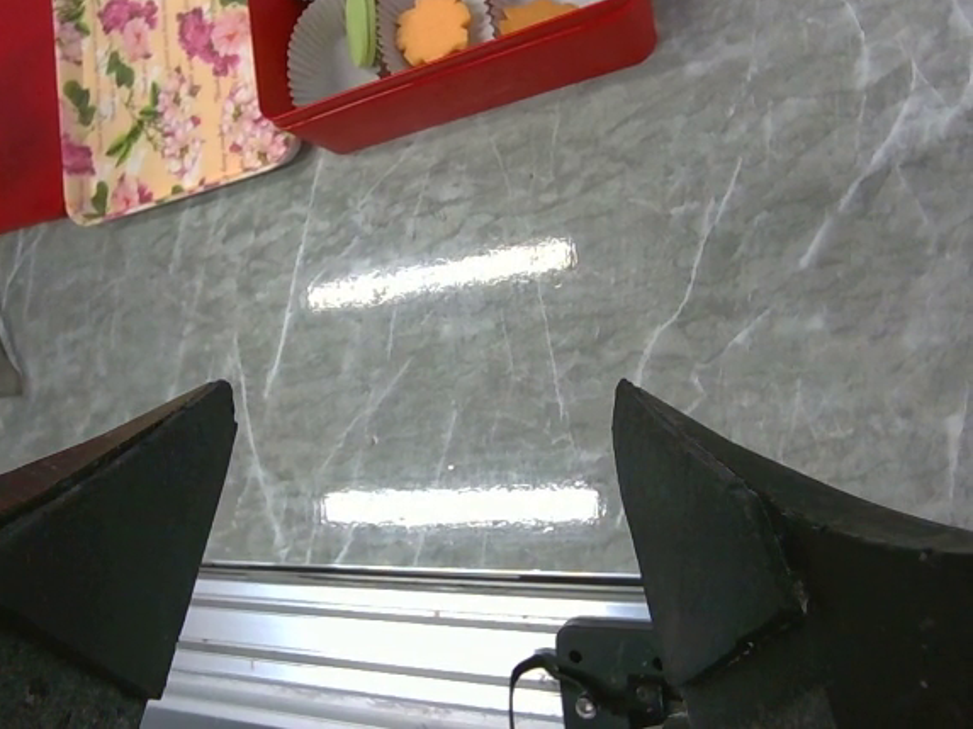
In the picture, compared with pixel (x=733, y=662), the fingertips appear higher.
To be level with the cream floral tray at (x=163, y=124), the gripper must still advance 12.6 inches.
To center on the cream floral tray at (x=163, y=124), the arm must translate left.
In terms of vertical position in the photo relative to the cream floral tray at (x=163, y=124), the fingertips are further down.
